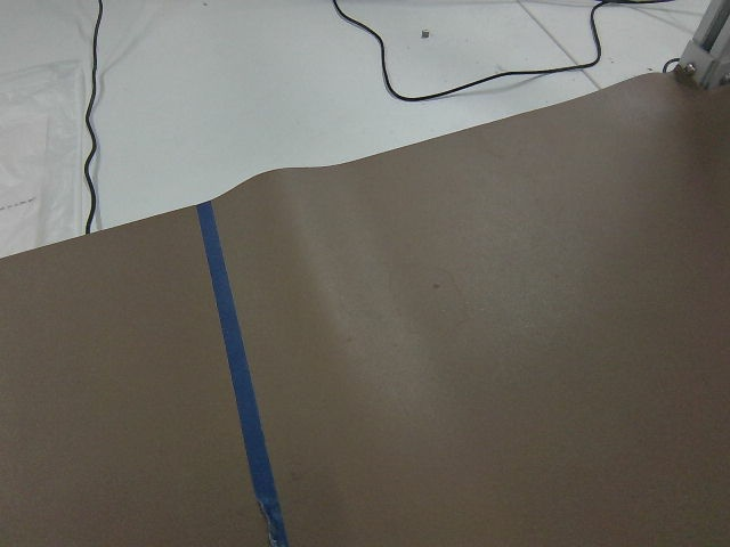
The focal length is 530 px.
Along the optical axis, the point at (221, 237) lies beyond the point at (503, 358) by 5.5 cm.
From where the picture was taken, the point at (653, 101) is about 38.9 cm away.
Measured from the camera, the point at (183, 205) is 50.0 cm away.
The depth of the point at (657, 38) is 60.1 cm.
Between the point at (419, 296) and the point at (14, 153), the one that comes first in depth is the point at (419, 296).
The distance separating the point at (503, 358) and the point at (221, 237) is roughly 18.9 cm.
